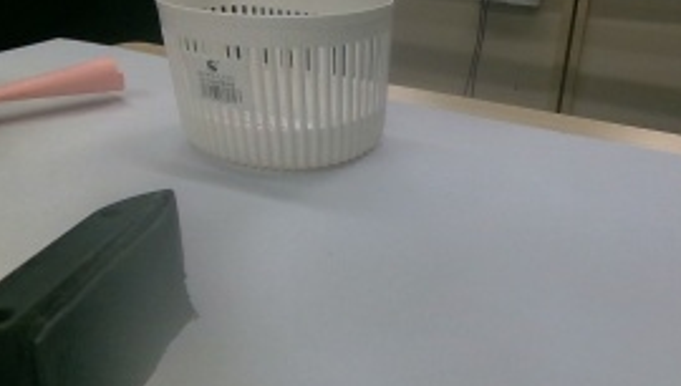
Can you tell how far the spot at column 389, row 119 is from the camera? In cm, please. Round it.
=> About 44 centimeters.
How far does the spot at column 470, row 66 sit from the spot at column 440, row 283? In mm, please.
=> Estimated: 1382 millimeters.
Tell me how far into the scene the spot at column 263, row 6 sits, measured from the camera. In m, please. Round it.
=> About 0.43 meters.
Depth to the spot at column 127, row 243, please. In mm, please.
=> The spot at column 127, row 243 sits about 73 millimeters away.
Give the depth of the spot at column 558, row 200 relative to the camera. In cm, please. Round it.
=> Close to 32 centimeters.
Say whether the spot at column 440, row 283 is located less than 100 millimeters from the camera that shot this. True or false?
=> False
